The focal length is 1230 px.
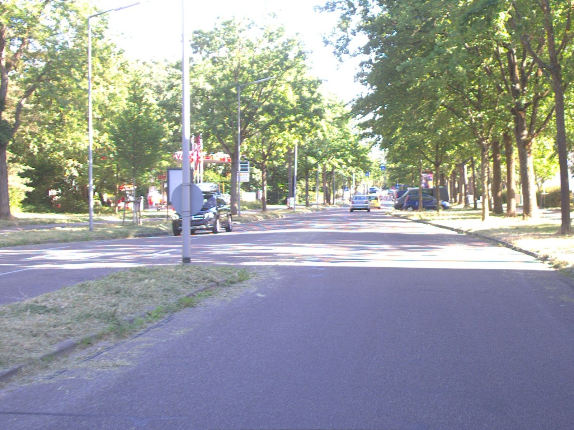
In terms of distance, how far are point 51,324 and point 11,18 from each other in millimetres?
42187

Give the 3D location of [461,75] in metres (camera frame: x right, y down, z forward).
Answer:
(7.68, -6.09, 53.94)

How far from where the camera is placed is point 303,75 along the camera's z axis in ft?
260

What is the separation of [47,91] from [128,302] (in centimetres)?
4578

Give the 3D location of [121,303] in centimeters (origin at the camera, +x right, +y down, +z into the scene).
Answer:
(-203, 108, 1511)

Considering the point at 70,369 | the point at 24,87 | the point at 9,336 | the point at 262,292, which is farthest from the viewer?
the point at 24,87

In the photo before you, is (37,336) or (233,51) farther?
(233,51)

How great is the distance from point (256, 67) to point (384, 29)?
28217 millimetres

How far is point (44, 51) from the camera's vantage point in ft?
204

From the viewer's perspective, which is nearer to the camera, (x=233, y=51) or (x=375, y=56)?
(x=375, y=56)

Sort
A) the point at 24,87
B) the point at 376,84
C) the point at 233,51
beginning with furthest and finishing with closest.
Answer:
the point at 233,51, the point at 24,87, the point at 376,84

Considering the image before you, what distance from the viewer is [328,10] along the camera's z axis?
172ft

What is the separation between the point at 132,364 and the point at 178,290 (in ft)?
21.4

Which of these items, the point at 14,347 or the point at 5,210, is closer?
the point at 14,347

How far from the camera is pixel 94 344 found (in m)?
12.0

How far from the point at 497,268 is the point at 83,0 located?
3829 centimetres

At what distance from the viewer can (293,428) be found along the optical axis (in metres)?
7.87

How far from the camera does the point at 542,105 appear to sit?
50.9 meters

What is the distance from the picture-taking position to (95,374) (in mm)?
10128

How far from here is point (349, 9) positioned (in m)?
51.9

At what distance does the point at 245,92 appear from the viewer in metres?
77.7

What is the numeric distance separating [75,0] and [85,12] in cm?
75

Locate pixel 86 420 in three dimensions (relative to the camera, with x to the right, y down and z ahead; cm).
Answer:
(-134, 136, 820)
